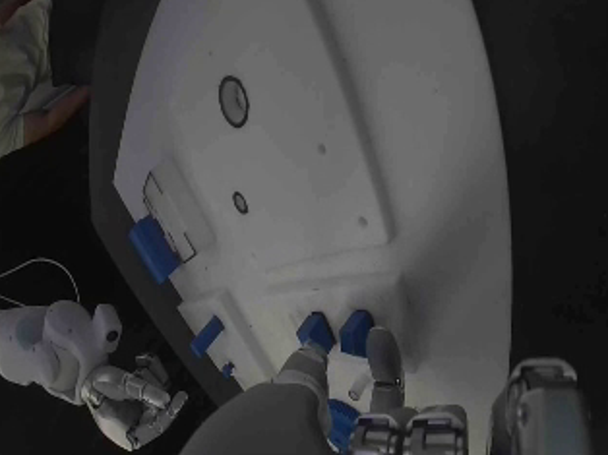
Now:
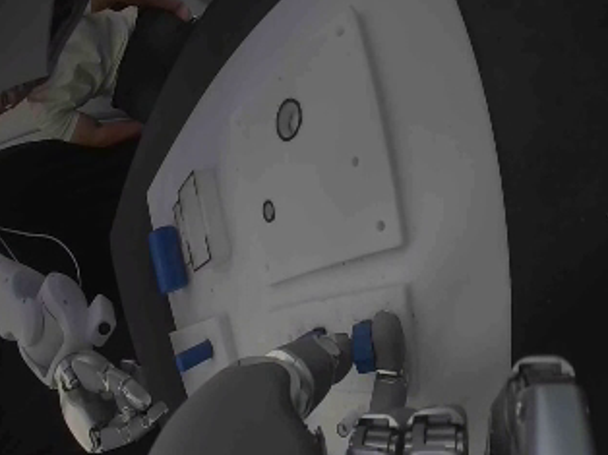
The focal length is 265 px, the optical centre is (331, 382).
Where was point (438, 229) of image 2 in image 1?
[429, 218]
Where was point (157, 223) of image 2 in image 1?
[135, 215]
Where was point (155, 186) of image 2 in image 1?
[119, 180]
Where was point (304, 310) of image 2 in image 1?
[300, 297]
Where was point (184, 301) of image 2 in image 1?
[184, 277]
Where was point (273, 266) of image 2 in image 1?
[260, 255]
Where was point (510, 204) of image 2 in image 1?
[514, 190]
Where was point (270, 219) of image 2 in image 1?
[244, 211]
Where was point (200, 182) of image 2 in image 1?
[161, 178]
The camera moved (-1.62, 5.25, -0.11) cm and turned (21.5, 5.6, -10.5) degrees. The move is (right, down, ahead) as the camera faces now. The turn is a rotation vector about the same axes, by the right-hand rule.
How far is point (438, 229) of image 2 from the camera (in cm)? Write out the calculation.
Same point in image 1: (429, 218)
Lens distortion: too large to triangulate
Depth by eye ≈ 11.5 cm
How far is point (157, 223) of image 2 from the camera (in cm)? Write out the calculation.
Same point in image 1: (135, 215)
Lens distortion: too large to triangulate
Depth by eye ≈ 28.0 cm
